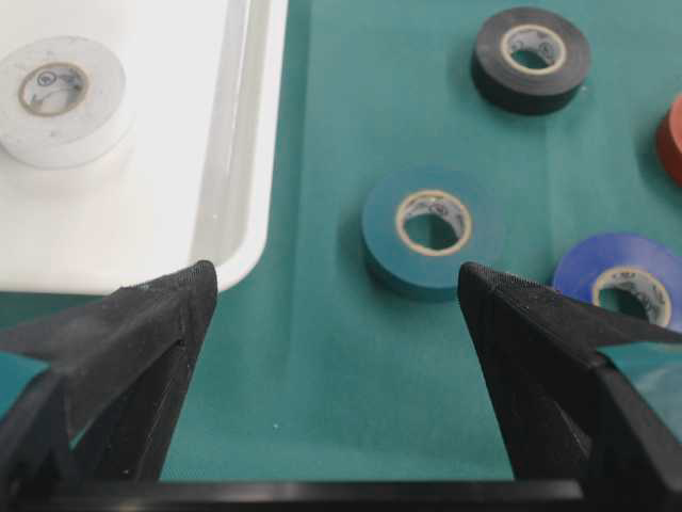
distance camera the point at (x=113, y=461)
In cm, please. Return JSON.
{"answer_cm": 12.5}
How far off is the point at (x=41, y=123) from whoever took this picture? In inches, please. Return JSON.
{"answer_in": 13.8}
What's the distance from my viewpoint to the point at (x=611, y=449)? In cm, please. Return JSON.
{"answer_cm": 9.2}
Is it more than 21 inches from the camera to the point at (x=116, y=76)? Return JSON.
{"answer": false}
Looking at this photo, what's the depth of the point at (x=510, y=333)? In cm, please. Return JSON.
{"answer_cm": 13.0}
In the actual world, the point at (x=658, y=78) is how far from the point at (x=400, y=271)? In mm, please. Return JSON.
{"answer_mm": 214}
